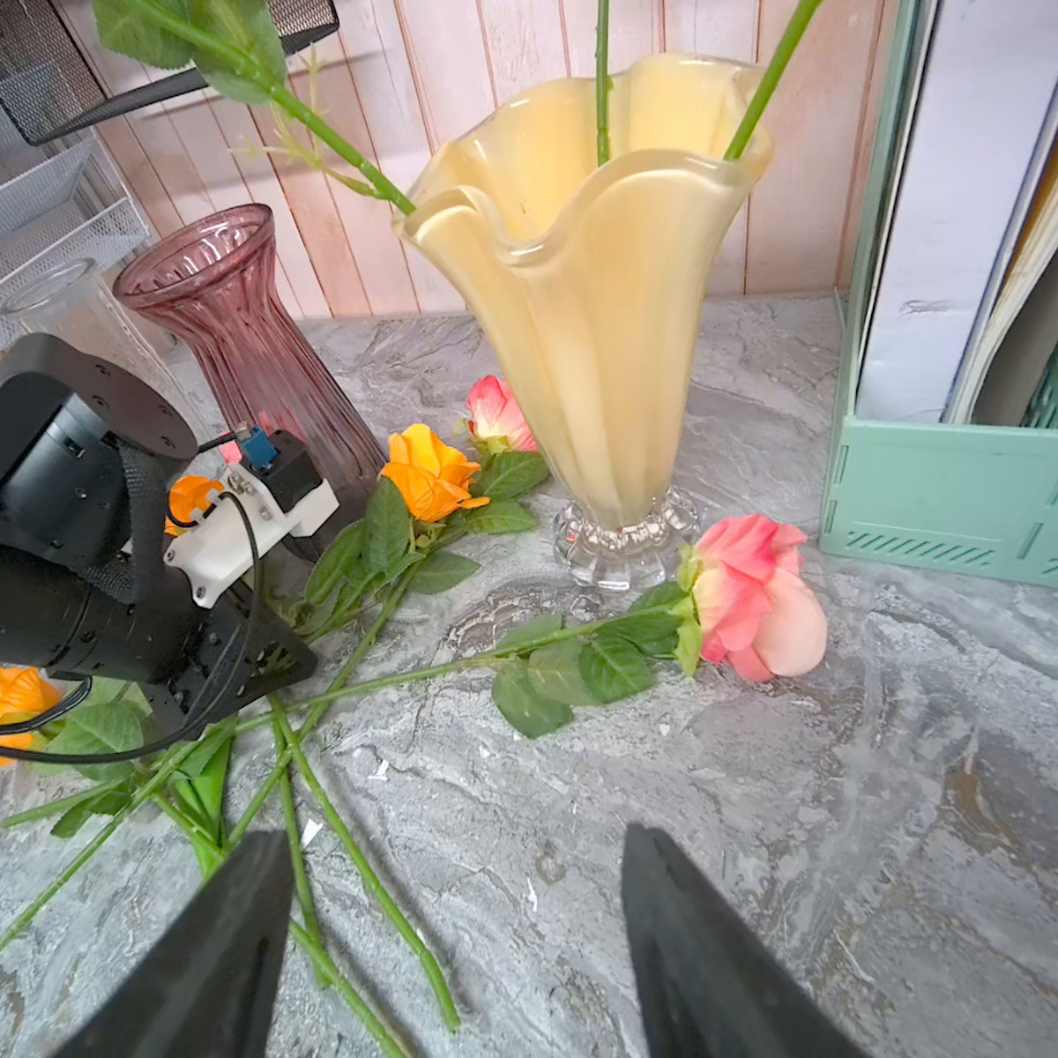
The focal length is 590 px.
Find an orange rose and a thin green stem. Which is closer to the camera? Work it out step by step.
Orange rose: at (427, 468), depth ~ 39.3 cm
Thin green stem: at (603, 134), depth ~ 27.9 cm
Comparison: 27.9 < 39.3
Closer to the camera: thin green stem
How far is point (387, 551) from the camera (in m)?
0.392
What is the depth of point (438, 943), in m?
0.274
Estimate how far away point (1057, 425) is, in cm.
26.2
